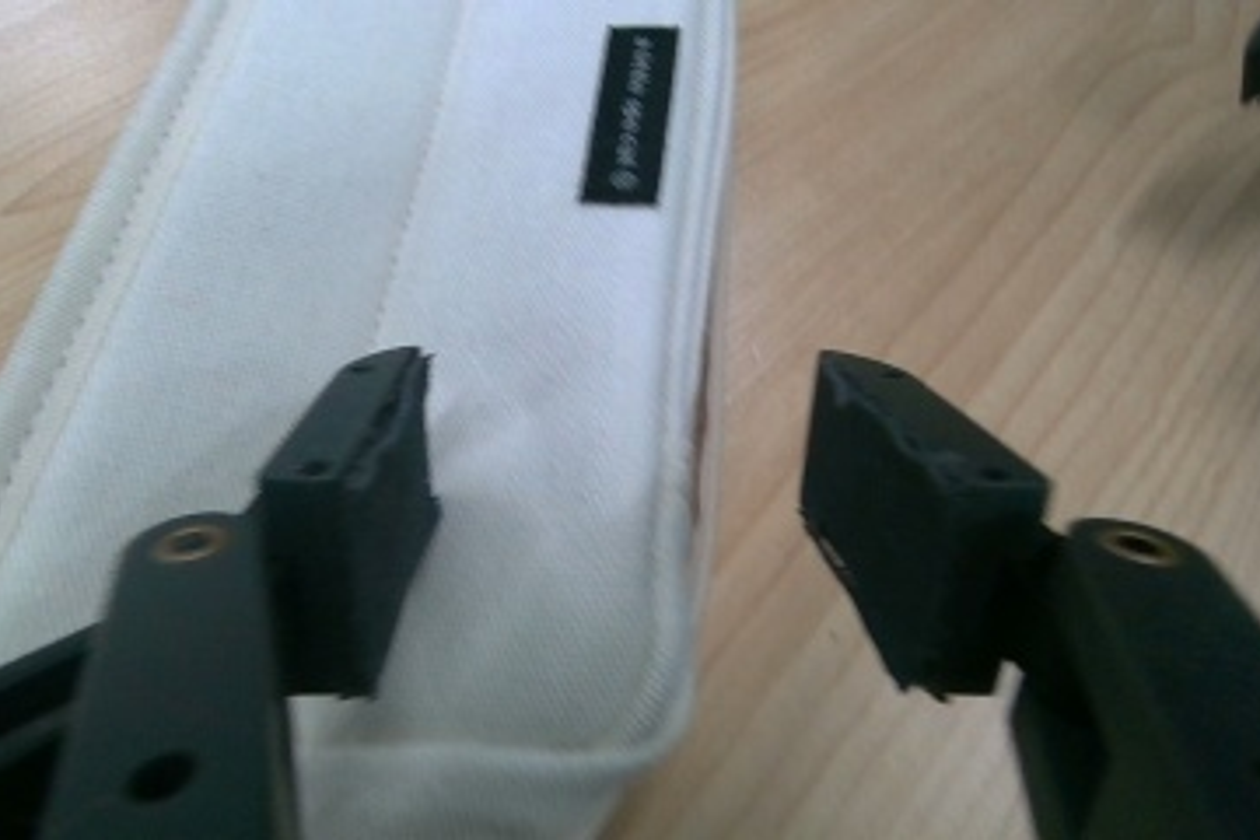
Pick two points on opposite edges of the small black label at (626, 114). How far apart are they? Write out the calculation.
True size: about 1.7 cm
Opposite edges: (595, 110), (665, 119)
Apparent size = sqrt((665 - 595)^2 + (119 - 110)^2) = 71 px
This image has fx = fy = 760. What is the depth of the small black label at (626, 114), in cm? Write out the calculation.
Depth = focal length * true size / apparent size = 760 * 1.7 / 71 = 18.2 cm
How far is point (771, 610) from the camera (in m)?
0.15
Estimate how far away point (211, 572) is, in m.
0.07
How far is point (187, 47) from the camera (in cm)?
18.3
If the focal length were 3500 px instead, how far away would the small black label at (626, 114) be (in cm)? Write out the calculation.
Depth = focal length * true size / apparent size = 3500 * 1.7 / 71 = 83.8 cm
